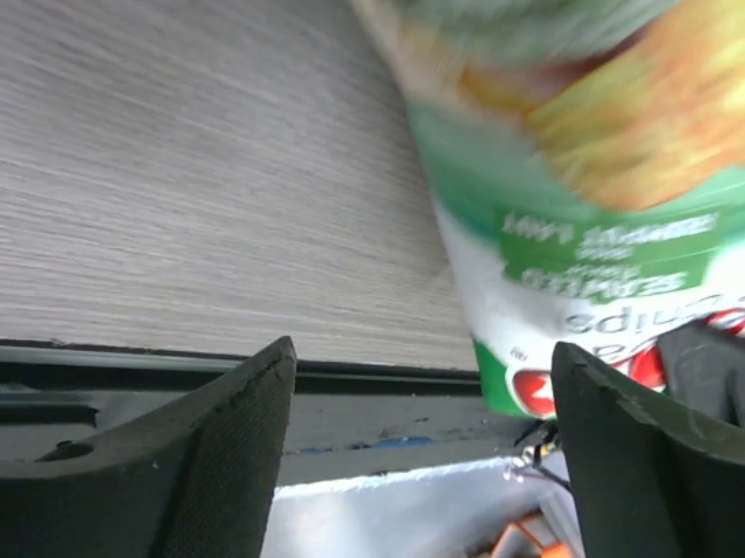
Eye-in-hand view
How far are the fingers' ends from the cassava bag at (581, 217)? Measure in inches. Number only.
2.3
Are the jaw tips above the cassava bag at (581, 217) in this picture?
no
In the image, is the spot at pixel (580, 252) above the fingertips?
yes
